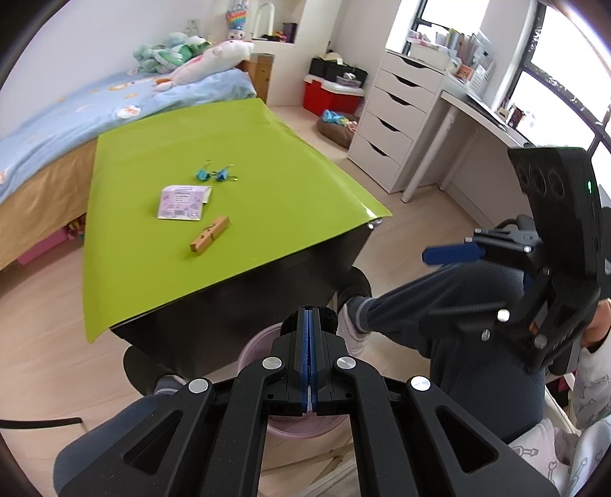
Measure the straight-line distance from point (x=409, y=126) to the pink trash bin at pixel (x=252, y=346). Give it in centimetres. No need to be exact.
=> 104cm
Tell me how far it is between the purple card packet at pixel (x=182, y=198) and point (x=384, y=371). Give it in centimetres. No need to be exact.
=> 64cm
What's the depth to point (x=167, y=117)? Give it in centimetres. No need to be exact.
=> 45cm
depth of the wooden clothespin
Give it in centimetres. No need to be exact.
=> 25cm
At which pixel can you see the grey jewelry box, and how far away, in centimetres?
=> not in view
What's the as-the-crow-flies distance from point (x=472, y=314) to point (x=214, y=140)? Give it in centimetres. No need to be exact.
=> 50cm
what depth is the red box at
Give it in centimetres. No need to be exact.
=> 144cm
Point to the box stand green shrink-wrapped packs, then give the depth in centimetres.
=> not found
